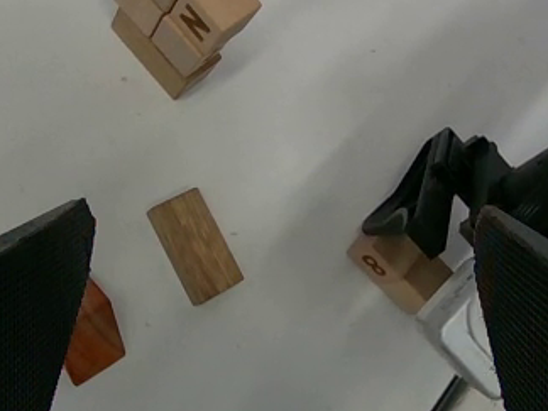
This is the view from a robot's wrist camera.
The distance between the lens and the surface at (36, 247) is 123 millimeters.
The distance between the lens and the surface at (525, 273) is 112 millimeters.
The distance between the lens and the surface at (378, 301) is 430 millimeters.
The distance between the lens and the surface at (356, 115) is 455 millimeters.
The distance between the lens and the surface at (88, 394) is 351 millimeters.
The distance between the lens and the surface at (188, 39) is 348 millimeters.
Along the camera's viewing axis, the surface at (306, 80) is 445 millimeters out.
